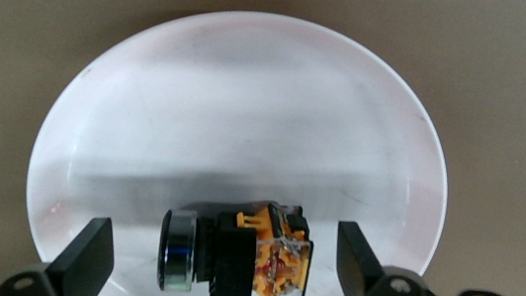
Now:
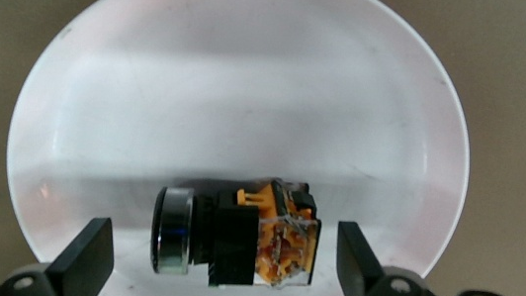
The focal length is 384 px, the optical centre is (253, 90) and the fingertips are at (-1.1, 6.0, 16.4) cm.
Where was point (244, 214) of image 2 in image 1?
[243, 235]
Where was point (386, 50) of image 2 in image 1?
[371, 88]
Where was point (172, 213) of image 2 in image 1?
[177, 234]
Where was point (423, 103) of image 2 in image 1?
[405, 134]
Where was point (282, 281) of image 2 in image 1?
out of view
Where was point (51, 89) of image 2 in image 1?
[70, 119]
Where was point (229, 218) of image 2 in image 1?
[230, 239]
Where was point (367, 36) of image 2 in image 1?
[355, 74]
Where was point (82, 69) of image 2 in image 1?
[98, 101]
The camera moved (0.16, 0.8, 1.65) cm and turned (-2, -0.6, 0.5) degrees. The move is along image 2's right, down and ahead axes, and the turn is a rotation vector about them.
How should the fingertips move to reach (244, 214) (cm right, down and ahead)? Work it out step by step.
Same point in image 1: (243, 235)
Lens distortion: small
Corrected for the turn = (243, 235) rotated by (2, 0.6, -0.5) degrees = (248, 220)
Shift in y = 220 - 214 = 6 px, too small to triangulate
Estimated depth ≈ 15.2 cm
Right of the camera = (x - centre x) * depth / focal length = (244 - 253) * 15.2 / 384 = -0.4 cm
Down from the camera = (y - centre y) * depth / focal length = (214 - 90) * 15.2 / 384 = 4.9 cm
From the fingertips = (right, down, depth) - fingertips = (-0.4, 4.9, 15.2) - (-1.1, 6.0, 16.4) = (0.7, -1.1, -1.2) cm
Would closing now pinch that exact spot? maybe
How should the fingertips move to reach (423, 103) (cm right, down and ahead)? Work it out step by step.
Same point in image 1: (405, 134)
Lens distortion: small
Corrected for the turn = (405, 134) rotated by (2, 0.6, -0.5) degrees = (409, 119)
Shift in y = 119 - 103 = 16 px
Pixels from centre = 119 - 90 = 29 px
Depth = (focal length * move down - pixels from centre * move ahead) / shift = (384 * 0.8 - 29 * 1.65) / 16 = (307.2 - 47.85) / 16 = 259.35 / 16 = 16.2 cm
Right of the camera = (x - centre x) * depth / focal length = (423 - 253) * 16.2 / 384 = 7.2 cm
Down from the camera = (y - centre y) * depth / focal length = (103 - 90) * 16.2 / 384 = 0.5 cm
From the fingertips = (right, down, depth) - fingertips = (7.2, 0.5, 16.2) - (-1.1, 6.0, 16.4) = (8.3, -5.5, -0.2) cm
Would closing now pinch that exact spot? no
